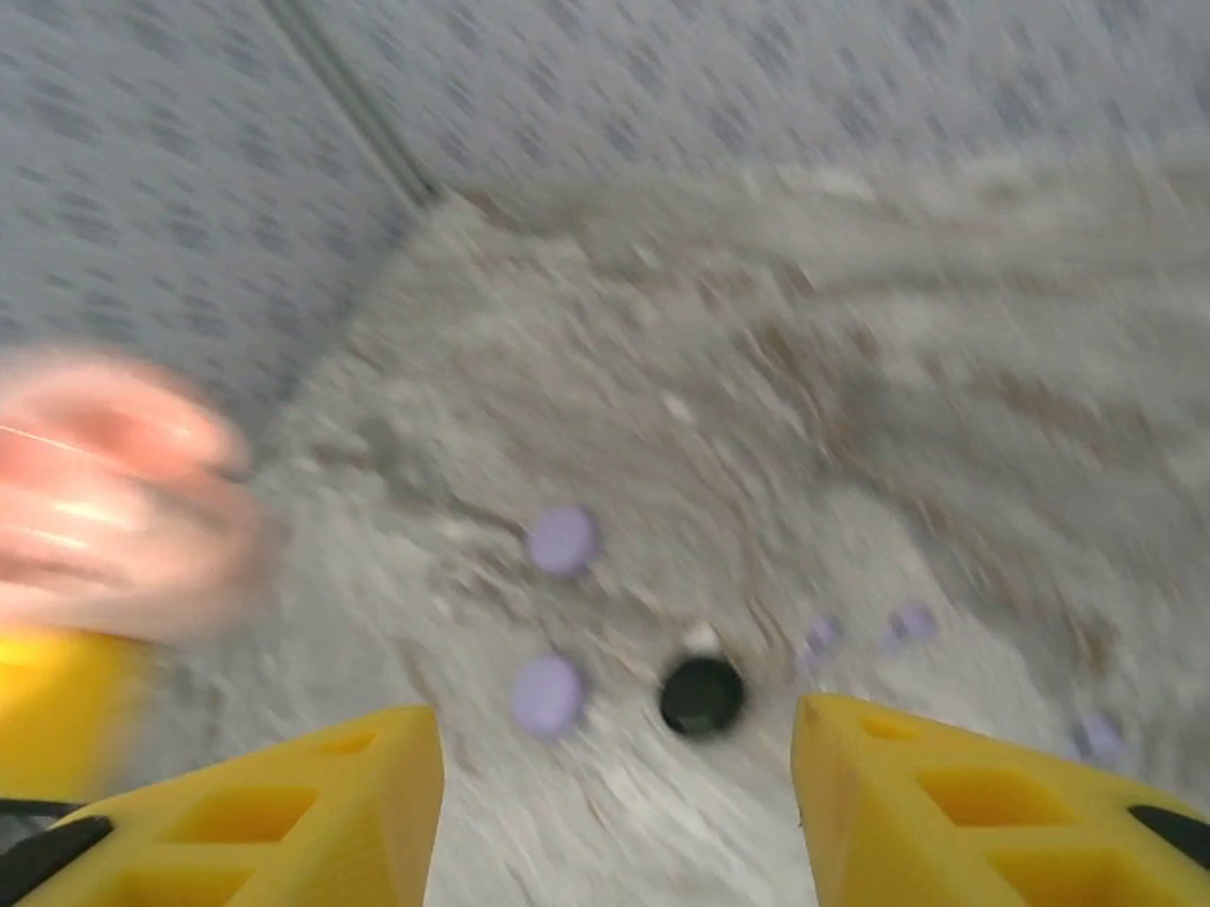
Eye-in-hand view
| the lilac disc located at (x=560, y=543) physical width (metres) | 0.05 |
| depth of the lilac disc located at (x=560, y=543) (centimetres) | 50 |
